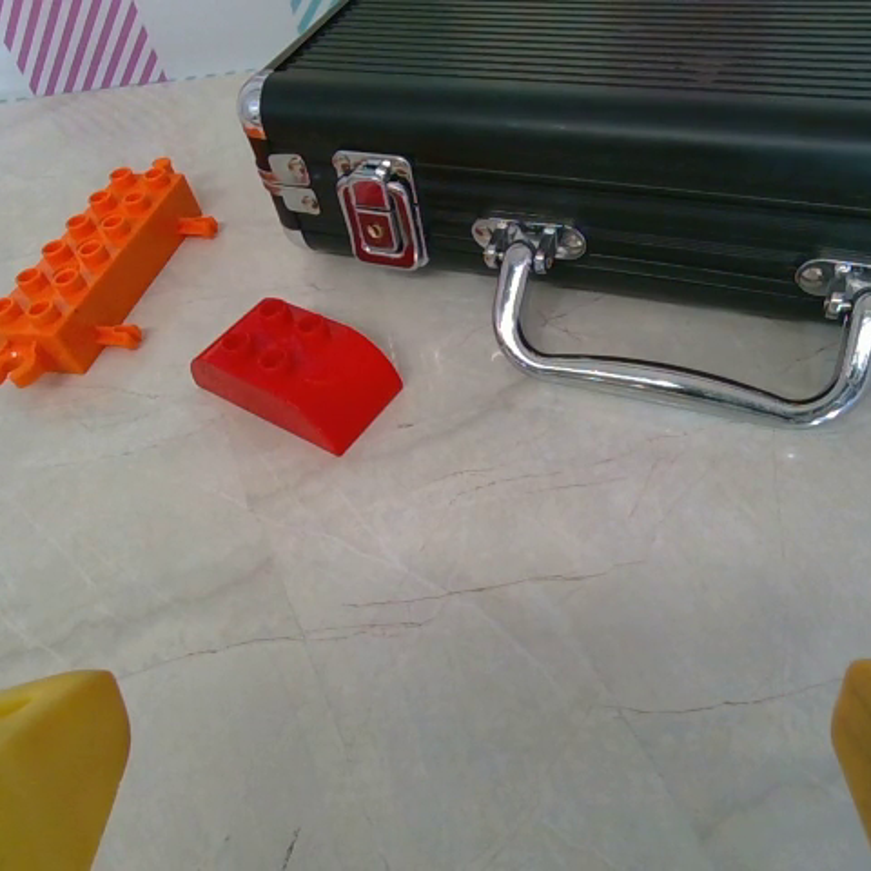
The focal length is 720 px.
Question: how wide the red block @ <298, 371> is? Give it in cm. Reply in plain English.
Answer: The real width of the red block @ <298, 371> is roughly 3.6 cm.

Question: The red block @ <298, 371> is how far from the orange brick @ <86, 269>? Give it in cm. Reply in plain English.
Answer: The orange brick @ <86, 269> and the red block @ <298, 371> sit about 10.4 cm from each other.

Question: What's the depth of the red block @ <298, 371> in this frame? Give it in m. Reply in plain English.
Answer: From where the picture was taken, the red block @ <298, 371> is about 0.211 m away.

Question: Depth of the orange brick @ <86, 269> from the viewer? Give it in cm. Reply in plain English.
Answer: In this image, the depth of the orange brick @ <86, 269> is roughly 25.3 cm.

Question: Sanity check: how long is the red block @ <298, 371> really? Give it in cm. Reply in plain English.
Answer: A ruler laid along the red block @ <298, 371> would read about 5.5 cm.

